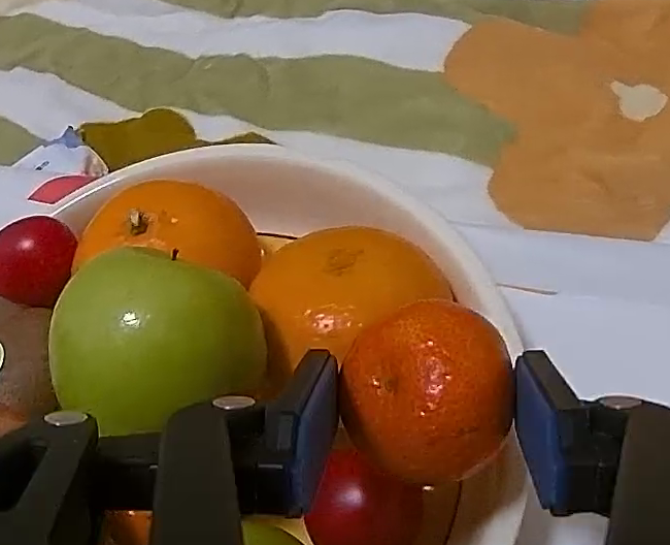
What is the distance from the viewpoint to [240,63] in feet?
2.075

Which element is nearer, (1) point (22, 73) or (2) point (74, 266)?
(2) point (74, 266)

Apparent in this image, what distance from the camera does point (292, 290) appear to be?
8.05 inches

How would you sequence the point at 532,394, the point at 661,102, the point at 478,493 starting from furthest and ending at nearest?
the point at 661,102
the point at 478,493
the point at 532,394

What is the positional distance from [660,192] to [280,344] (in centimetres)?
34.1

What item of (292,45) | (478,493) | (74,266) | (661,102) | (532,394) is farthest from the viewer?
(292,45)

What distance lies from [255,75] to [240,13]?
0.329ft

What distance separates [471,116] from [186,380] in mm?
394

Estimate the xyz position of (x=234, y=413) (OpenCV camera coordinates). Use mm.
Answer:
(-14, 20, 107)

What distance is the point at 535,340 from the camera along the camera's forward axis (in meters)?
0.232

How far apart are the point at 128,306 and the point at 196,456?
87mm

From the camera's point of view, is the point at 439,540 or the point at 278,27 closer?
the point at 439,540

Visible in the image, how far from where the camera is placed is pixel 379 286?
197mm

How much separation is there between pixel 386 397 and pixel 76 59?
0.661m

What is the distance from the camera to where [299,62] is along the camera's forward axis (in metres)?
0.600

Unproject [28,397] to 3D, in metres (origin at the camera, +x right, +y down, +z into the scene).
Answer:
(-0.090, 0.038, 0.212)

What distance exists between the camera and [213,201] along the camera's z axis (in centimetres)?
23.0

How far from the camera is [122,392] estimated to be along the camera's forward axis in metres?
0.168

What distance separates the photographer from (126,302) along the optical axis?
6.67 inches

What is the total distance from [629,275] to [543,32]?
0.363 m

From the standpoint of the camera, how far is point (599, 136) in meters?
0.482

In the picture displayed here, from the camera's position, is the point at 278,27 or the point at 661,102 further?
the point at 278,27

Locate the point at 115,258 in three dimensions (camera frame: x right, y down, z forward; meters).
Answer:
(-0.052, -0.003, 0.178)
